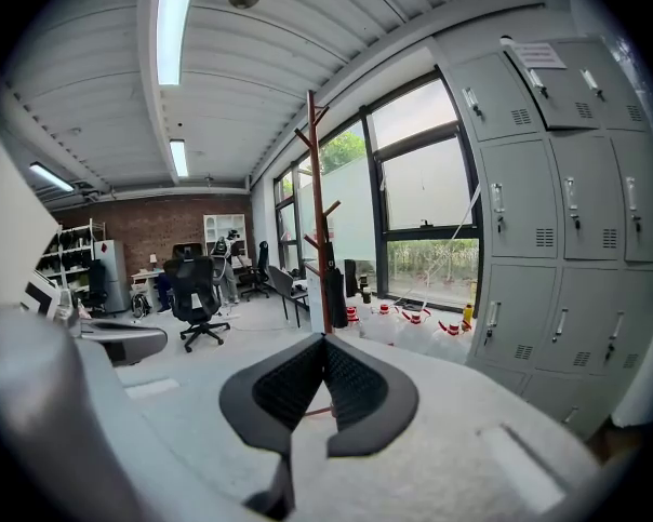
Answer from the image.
Q1. How big is the depth gap between pixel (248, 294) and pixel (238, 332)?
A1. 1.47 meters

Q2. Which sits further from the lens, pixel (271, 165) or pixel (357, 199)?
A2. pixel (271, 165)

Q3. what depth is pixel (457, 201) at
A3. 1.03 meters

